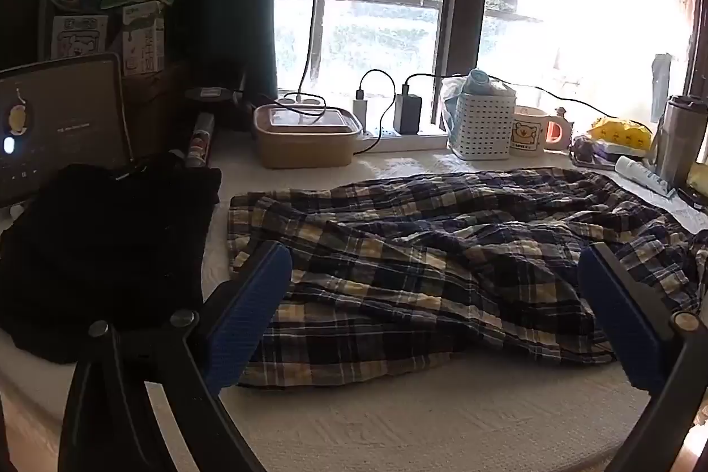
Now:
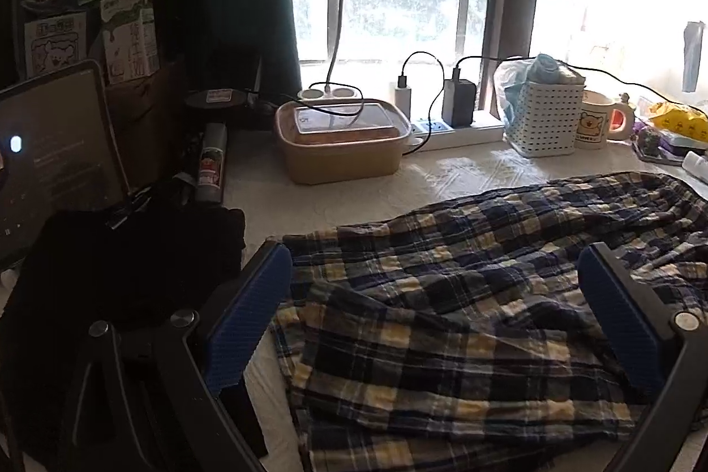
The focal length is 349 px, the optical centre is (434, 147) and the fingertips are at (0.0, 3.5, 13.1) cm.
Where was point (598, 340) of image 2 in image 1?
[473, 262]
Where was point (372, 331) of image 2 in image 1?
[294, 229]
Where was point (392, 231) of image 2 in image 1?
[333, 196]
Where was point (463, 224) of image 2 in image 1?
[390, 195]
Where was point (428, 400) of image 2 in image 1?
[325, 278]
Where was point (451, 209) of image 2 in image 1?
[384, 185]
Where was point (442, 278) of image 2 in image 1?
[364, 224]
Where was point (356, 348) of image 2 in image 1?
[281, 240]
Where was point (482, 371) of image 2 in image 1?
[369, 264]
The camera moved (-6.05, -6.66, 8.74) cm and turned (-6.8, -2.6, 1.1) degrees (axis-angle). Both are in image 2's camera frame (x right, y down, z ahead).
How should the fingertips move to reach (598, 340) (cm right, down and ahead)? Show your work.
In image 1: (473, 262)
Lens distortion: too large to triangulate
Depth by eye ~ 17.8 cm
Right of the camera ~ 10.4 cm
Down from the camera ~ 12.3 cm
Offset = (right, down, depth) - fingertips = (10.4, 12.3, 17.8) - (0.0, 3.5, 13.1) = (10.4, 8.8, 4.7) cm
Between the fingers? no
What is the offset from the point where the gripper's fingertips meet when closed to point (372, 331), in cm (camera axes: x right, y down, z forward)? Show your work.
In image 1: (294, 229)
Lens distortion: too large to triangulate
Depth by eye ~ 17.0 cm
Right of the camera ~ -3.4 cm
Down from the camera ~ 10.2 cm
Offset = (right, down, depth) - fingertips = (-3.4, 10.2, 17.0) - (0.0, 3.5, 13.1) = (-3.4, 6.7, 3.9) cm
Between the fingers? no
